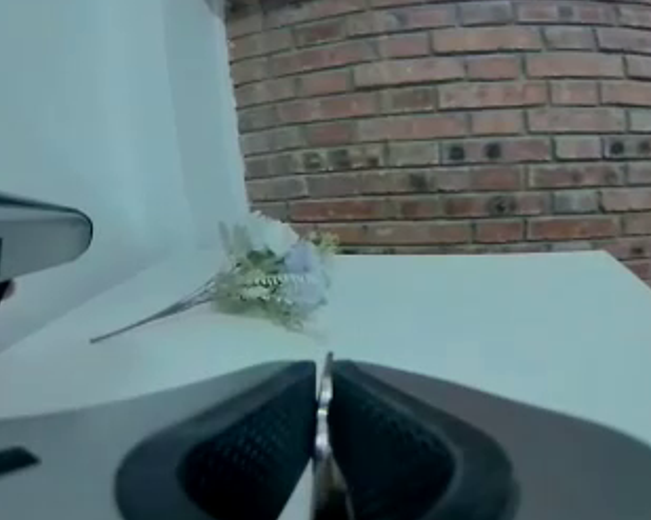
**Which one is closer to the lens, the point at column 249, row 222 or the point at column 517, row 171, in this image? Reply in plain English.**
Between the point at column 249, row 222 and the point at column 517, row 171, the one closer to the camera is the point at column 249, row 222.

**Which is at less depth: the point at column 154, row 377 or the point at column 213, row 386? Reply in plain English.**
Between the point at column 154, row 377 and the point at column 213, row 386, the one that comes first in depth is the point at column 213, row 386.

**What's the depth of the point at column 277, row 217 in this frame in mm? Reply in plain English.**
The camera sees the point at column 277, row 217 at a depth of 784 mm.

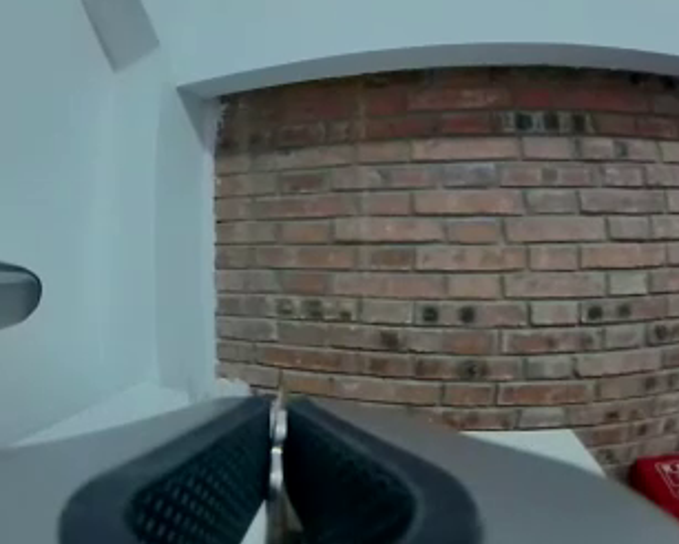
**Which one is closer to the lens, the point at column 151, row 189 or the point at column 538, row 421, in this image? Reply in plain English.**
Between the point at column 151, row 189 and the point at column 538, row 421, the one closer to the camera is the point at column 151, row 189.

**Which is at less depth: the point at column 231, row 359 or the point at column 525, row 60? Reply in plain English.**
Between the point at column 231, row 359 and the point at column 525, row 60, the one that comes first in depth is the point at column 525, row 60.

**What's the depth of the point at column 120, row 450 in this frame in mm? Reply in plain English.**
The camera sees the point at column 120, row 450 at a depth of 63 mm.

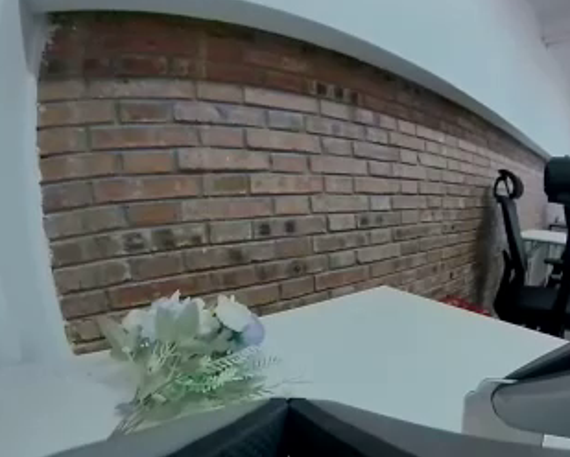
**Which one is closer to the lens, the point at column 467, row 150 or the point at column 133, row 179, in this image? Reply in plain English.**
Between the point at column 467, row 150 and the point at column 133, row 179, the one closer to the camera is the point at column 133, row 179.

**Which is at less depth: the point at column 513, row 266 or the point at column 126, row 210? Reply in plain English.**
Between the point at column 513, row 266 and the point at column 126, row 210, the one that comes first in depth is the point at column 126, row 210.

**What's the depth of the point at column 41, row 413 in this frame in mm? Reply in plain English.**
The camera sees the point at column 41, row 413 at a depth of 211 mm.

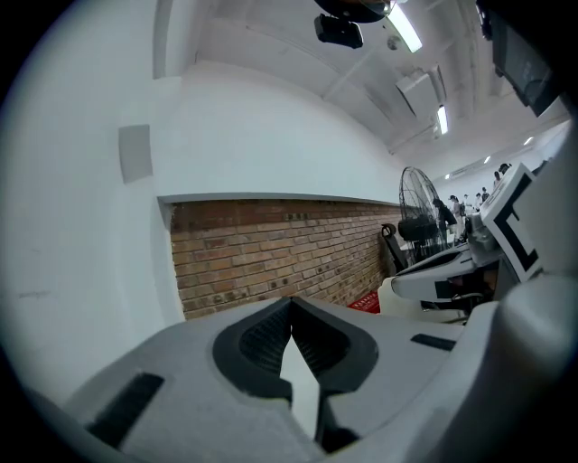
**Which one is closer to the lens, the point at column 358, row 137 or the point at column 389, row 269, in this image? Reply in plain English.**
Between the point at column 358, row 137 and the point at column 389, row 269, the one closer to the camera is the point at column 389, row 269.

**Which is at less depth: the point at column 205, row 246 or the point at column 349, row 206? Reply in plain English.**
Between the point at column 205, row 246 and the point at column 349, row 206, the one that comes first in depth is the point at column 205, row 246.

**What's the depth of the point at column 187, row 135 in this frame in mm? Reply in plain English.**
The camera sees the point at column 187, row 135 at a depth of 575 mm.

